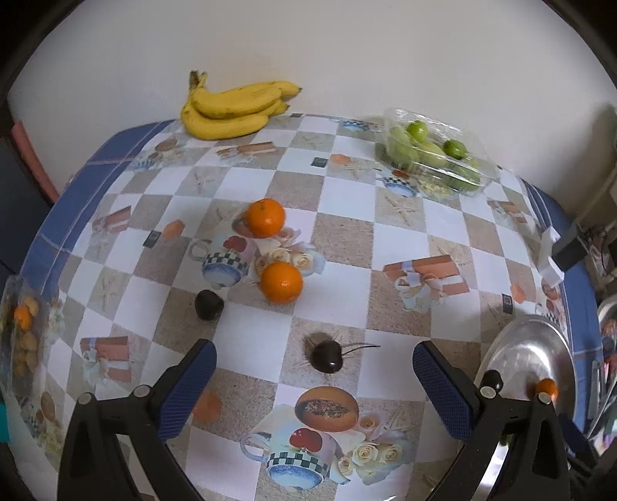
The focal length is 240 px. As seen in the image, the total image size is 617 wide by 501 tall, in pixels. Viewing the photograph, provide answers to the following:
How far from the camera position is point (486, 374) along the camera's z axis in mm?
168

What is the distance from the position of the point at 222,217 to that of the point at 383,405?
0.260 meters

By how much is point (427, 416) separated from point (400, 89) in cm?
48.3

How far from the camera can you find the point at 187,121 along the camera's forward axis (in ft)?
1.039

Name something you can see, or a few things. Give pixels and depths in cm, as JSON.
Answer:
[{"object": "stem", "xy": [361, 347], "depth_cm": 19.8}]

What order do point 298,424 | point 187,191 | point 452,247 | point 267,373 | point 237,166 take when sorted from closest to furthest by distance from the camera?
1. point 298,424
2. point 267,373
3. point 452,247
4. point 187,191
5. point 237,166

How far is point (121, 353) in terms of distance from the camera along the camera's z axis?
0.180m

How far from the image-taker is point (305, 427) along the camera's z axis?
165mm

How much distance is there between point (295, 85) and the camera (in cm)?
33.5

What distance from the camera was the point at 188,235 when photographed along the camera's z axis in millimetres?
248

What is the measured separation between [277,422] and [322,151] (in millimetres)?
346

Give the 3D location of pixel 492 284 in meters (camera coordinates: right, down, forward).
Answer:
(0.221, 0.016, 0.231)

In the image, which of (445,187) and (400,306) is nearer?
(400,306)

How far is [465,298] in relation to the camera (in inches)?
8.74

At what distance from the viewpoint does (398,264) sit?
23.8 cm

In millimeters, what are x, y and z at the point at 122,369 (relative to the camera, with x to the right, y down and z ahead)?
(-198, 103, 171)

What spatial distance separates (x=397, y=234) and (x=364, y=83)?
300 millimetres

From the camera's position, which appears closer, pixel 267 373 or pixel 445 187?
pixel 267 373
